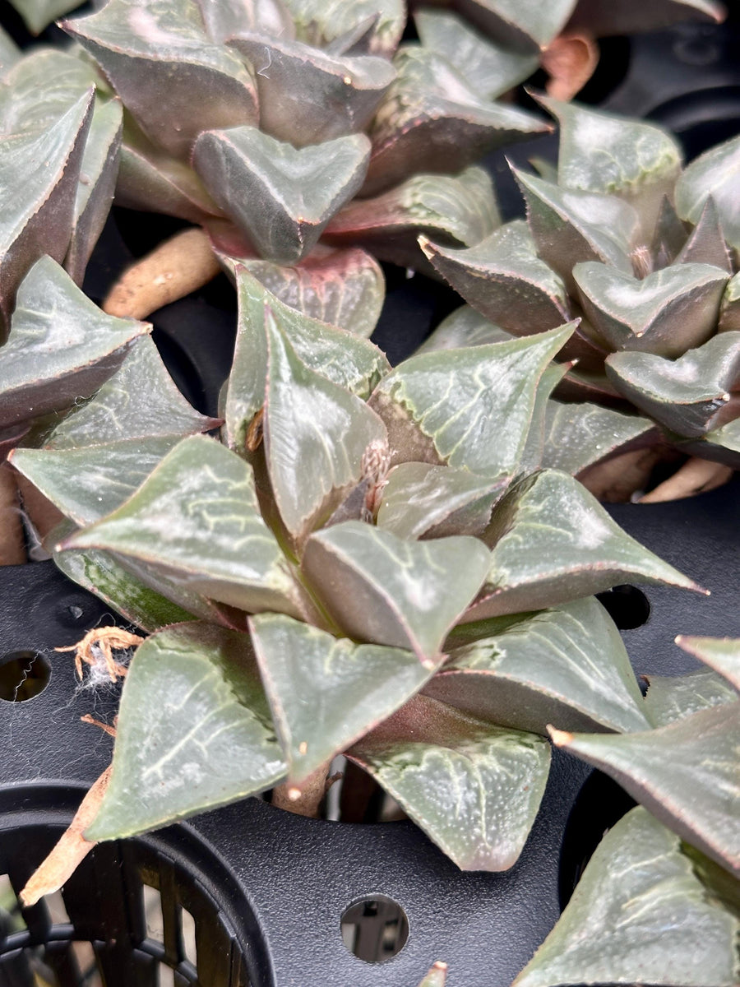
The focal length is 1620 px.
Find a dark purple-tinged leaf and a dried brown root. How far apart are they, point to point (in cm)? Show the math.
Dark purple-tinged leaf: pixel (201, 530), depth ≈ 17.3 cm
Dried brown root: pixel (67, 848), depth ≈ 19.0 cm
Difference across the image ≈ 4.2 cm
Depth difference = 19.0 - 17.3 = 1.7 cm
Total distance = sqrt(difference across the image^2 + depth difference^2) = sqrt(4.2^2 + 1.7^2) = 4.5 cm
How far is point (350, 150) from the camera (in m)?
0.232
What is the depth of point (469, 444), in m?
0.195
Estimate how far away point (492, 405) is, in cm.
19.3
